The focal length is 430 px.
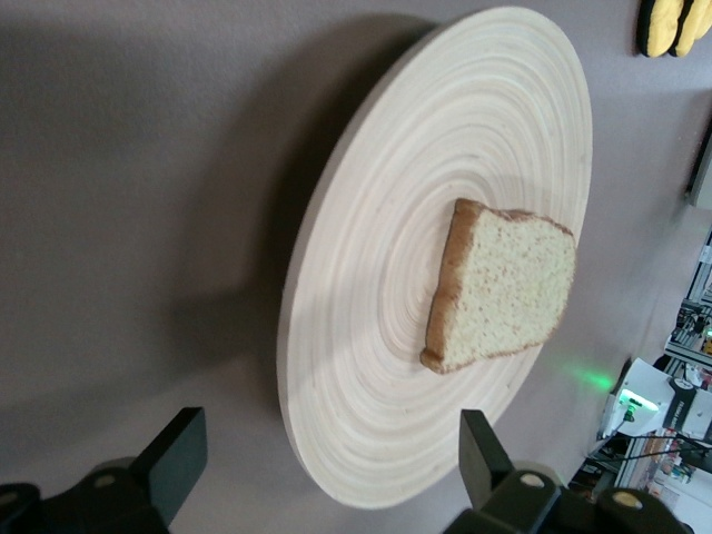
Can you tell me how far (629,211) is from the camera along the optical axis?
0.644 meters

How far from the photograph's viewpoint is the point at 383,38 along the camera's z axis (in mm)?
215

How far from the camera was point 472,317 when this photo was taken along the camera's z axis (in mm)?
297

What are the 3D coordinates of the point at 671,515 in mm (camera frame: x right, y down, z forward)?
(68, 53, 93)

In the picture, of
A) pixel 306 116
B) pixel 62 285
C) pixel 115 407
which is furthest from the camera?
pixel 306 116

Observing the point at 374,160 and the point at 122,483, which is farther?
the point at 374,160

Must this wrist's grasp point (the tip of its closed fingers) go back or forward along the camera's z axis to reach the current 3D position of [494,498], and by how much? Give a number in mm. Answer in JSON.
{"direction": "back", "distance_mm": 66}

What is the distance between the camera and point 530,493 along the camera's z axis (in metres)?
0.100

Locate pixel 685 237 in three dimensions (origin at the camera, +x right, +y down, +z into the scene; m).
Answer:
(0.860, -0.090, 1.126)

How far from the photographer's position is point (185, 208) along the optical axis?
0.169 m

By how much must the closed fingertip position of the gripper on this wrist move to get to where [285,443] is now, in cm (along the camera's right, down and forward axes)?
(-3.4, 4.1, 9.4)

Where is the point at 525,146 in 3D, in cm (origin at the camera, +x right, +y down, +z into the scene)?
(11.5, -8.7, 29.7)

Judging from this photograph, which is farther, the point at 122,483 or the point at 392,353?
the point at 392,353

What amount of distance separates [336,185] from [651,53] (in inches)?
18.64

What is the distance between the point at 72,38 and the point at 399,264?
0.180 meters

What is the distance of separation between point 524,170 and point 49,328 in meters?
0.294

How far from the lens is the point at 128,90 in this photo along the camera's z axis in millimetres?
143

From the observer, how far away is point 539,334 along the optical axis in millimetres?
353

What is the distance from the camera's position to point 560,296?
357 mm

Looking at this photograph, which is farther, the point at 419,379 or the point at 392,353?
the point at 419,379

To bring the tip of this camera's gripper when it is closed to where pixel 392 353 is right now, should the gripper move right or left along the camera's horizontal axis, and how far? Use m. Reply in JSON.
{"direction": "right", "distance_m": 0.031}

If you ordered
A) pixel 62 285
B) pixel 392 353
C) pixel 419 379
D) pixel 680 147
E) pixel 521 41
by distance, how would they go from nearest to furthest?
pixel 62 285, pixel 521 41, pixel 392 353, pixel 419 379, pixel 680 147

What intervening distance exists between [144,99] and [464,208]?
19.1 centimetres

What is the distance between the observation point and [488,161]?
28.0cm

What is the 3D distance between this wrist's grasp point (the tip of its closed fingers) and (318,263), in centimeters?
6.8

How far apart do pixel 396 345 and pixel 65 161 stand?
0.200 m

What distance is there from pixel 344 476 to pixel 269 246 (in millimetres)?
134
